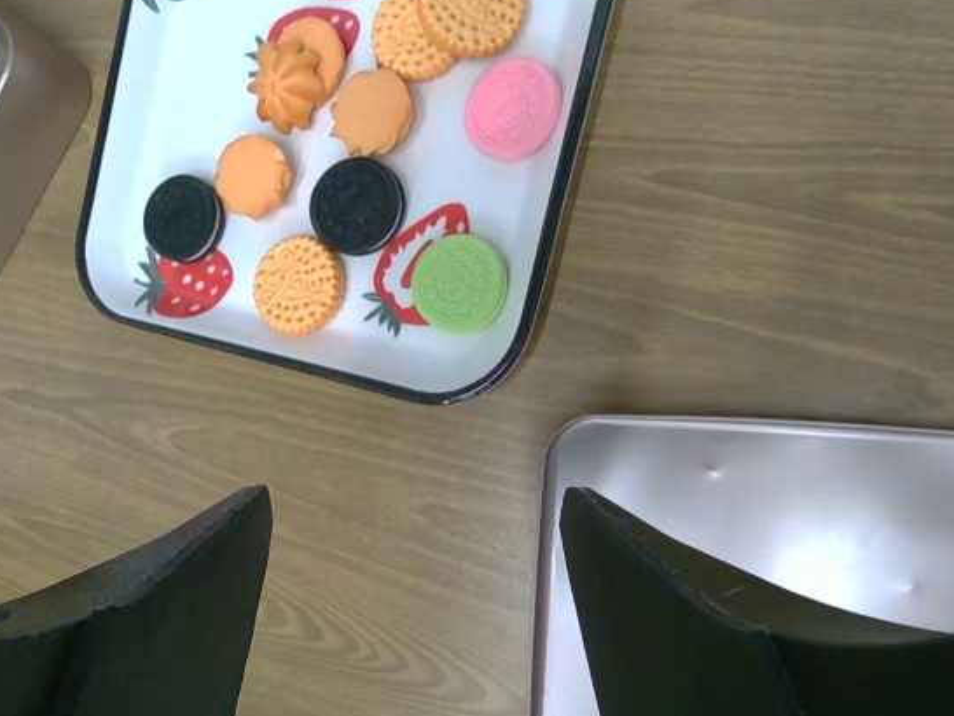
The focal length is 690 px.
### If a marble started at the orange cookie at (x=301, y=278) and rolled straight toward the left edge of the photo, would it cross the photo's centre line?
(1) yes (2) no
(2) no

### Someone who gets it wrong says the orange cookie at (x=301, y=278) is on which side of the gripper in the camera view, right or left?
(1) right (2) left
(1) right

### If a marble started at the tray at (x=177, y=100) and rolled straight toward the right edge of the photo, would it cross the photo's centre line?
(1) yes (2) no
(1) yes

